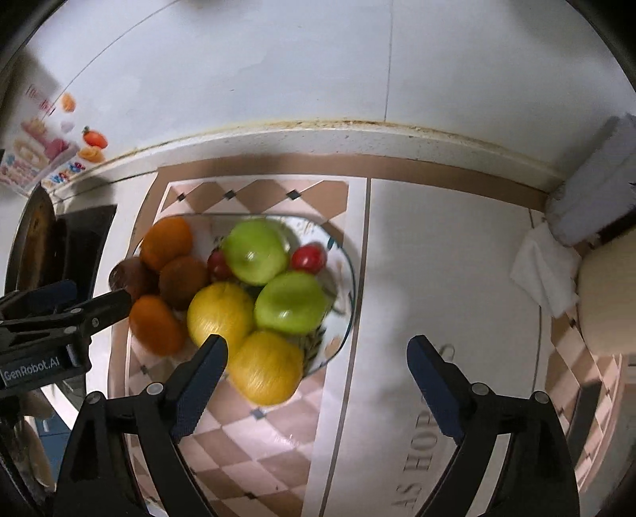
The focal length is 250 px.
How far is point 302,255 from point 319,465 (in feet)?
0.698

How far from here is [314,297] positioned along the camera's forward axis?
0.186 meters

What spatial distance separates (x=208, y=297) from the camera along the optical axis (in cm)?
18.5

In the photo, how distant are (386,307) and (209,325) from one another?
0.522ft

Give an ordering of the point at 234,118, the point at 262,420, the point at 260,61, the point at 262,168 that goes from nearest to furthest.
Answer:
the point at 260,61
the point at 262,420
the point at 234,118
the point at 262,168

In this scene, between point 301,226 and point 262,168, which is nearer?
point 301,226

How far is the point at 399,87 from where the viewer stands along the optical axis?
177 mm

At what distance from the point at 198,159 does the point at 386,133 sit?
26.1 cm

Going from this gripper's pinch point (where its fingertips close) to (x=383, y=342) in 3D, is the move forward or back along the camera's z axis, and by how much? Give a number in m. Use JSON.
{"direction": "forward", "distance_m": 0.090}

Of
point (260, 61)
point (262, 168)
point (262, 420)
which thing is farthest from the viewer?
point (262, 168)

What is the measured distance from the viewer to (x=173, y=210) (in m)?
0.295

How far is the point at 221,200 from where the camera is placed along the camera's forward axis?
0.938 feet

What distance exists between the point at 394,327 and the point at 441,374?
0.483 ft

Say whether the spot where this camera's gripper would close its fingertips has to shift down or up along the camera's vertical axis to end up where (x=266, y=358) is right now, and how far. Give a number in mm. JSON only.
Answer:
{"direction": "down", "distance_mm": 23}

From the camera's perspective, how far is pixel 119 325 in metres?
0.263

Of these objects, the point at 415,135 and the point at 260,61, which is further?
the point at 415,135

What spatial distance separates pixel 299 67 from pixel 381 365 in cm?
29.1

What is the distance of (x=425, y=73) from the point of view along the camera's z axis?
0.152 meters

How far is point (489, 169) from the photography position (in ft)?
0.779

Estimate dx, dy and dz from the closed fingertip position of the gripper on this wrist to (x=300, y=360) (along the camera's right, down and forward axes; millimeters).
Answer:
(-13, 30, 43)

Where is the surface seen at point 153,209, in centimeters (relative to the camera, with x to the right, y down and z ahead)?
(-24.6, -9.1, 30.4)

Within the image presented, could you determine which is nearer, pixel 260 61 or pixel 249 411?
pixel 260 61

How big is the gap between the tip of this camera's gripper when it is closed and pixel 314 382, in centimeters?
11.4

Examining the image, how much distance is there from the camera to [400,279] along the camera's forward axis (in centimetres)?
23.2

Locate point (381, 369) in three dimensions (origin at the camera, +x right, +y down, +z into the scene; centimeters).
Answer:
(6.0, 9.3, 21.3)

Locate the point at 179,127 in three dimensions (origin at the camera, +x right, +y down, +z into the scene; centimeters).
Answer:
(-18.4, -19.1, 25.2)

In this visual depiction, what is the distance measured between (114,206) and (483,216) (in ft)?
1.881
